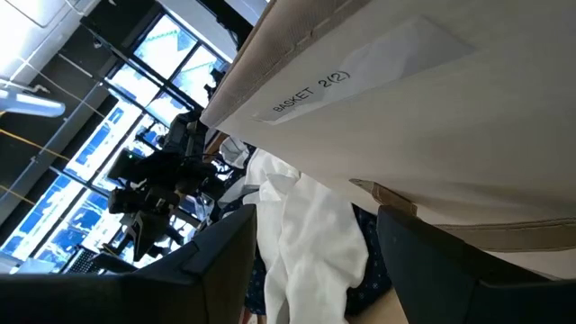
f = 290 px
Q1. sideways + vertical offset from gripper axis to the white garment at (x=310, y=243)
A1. The sideways and vertical offset from the gripper's axis to the white garment at (x=310, y=243) is 0.7 cm to the right and 9.7 cm down.

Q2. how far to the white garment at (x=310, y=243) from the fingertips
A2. The distance separating the white garment at (x=310, y=243) from the fingertips is 15.6 cm.

